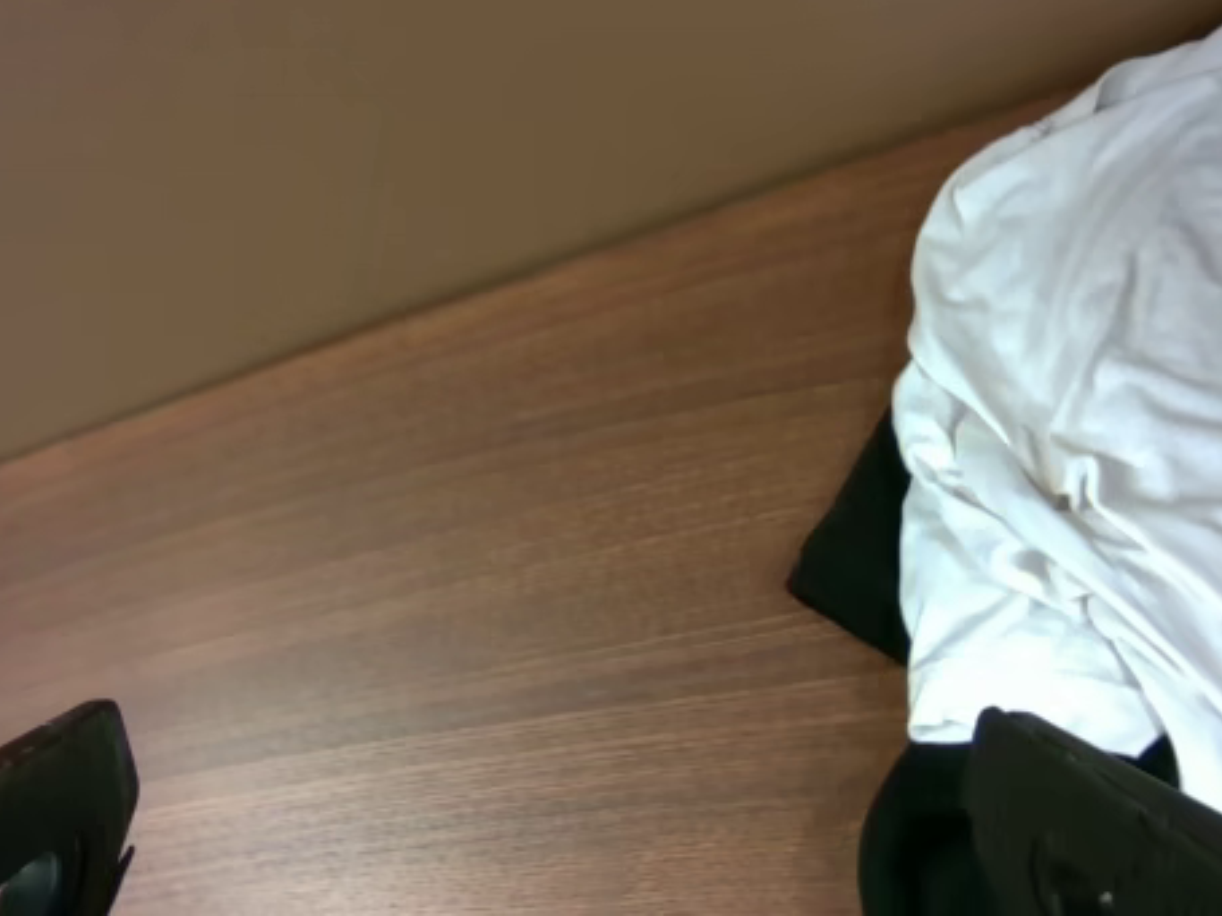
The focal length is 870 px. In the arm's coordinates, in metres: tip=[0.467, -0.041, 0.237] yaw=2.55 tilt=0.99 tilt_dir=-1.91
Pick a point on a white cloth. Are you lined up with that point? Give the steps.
White cloth: at (1164, 393)
Going straight down, the gripper lands at: (824, 867)
Gap right in the image ~ 0.140 m
Gap up in the image ~ 0.147 m
Image right, in the arm's axes = (cos(yaw), sin(yaw)) = (cos(2.55), sin(2.55)) = (-0.830, 0.558)
Image up, in the arm's axes = (-sin(yaw), cos(yaw)) = (-0.558, -0.830)
Move = gap right * image right + gap up * image up = 0.140 * (-0.830, 0.558) + 0.147 * (-0.558, -0.830) = (-0.198, -0.044) m
Target = tip + move = (0.467, -0.041) + (-0.198, -0.044) = (0.269, -0.085) m
Distance to move = sqrt((-0.198)**2 + (-0.044)**2) = 0.203 m
Lined up (within 0.02 m)? 0.203 >= 0.02, so no
